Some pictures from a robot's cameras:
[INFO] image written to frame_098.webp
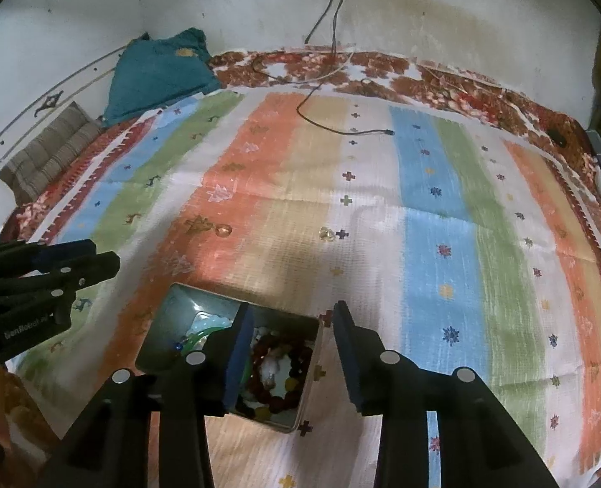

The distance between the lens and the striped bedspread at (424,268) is 28.3 cm.
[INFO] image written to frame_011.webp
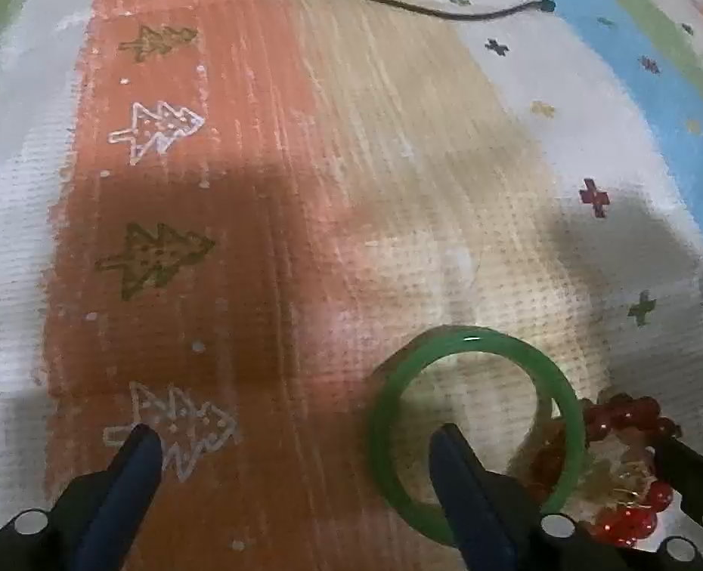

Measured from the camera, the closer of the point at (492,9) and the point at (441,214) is the point at (441,214).
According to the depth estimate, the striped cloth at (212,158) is 17.6 cm from the camera.
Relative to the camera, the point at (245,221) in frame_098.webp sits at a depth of 33.7 cm.
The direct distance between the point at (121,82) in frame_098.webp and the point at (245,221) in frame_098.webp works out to 84.9 cm.
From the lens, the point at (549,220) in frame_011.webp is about 18.3 cm away.
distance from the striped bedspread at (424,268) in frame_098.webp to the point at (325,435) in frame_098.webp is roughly 21.4 cm
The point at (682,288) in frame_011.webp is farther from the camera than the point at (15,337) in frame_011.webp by 5.0 cm.
